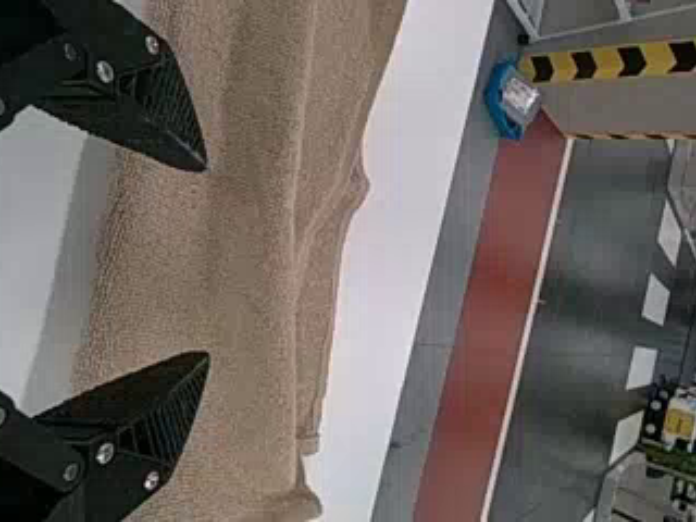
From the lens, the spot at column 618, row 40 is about 184 centimeters away.
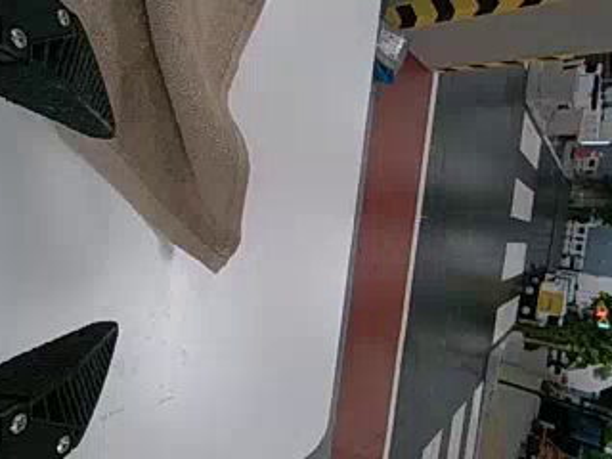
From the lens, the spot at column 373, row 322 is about 265 centimeters away.
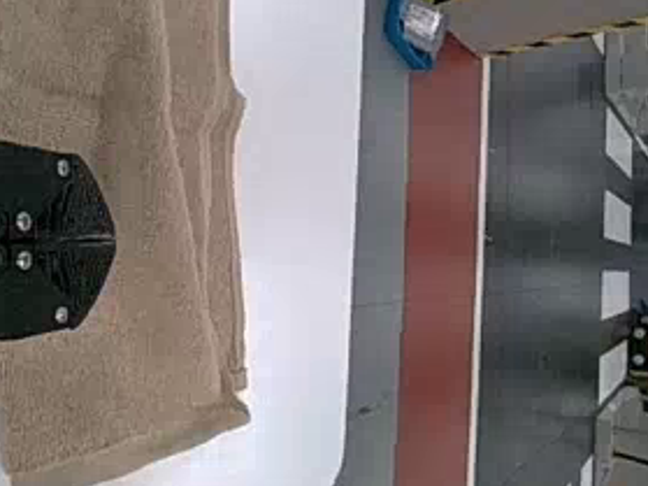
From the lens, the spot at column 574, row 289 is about 488 centimeters away.
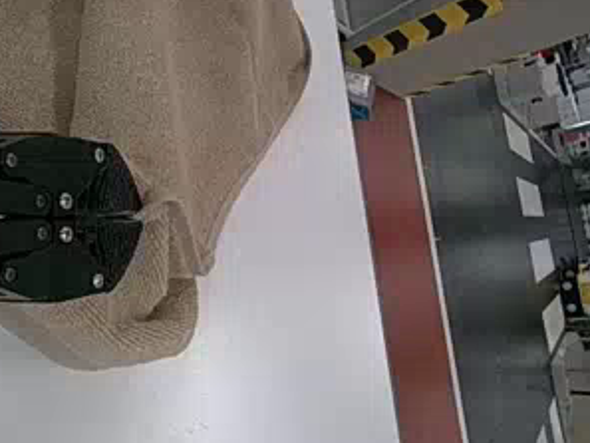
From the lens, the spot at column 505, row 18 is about 206 centimeters away.
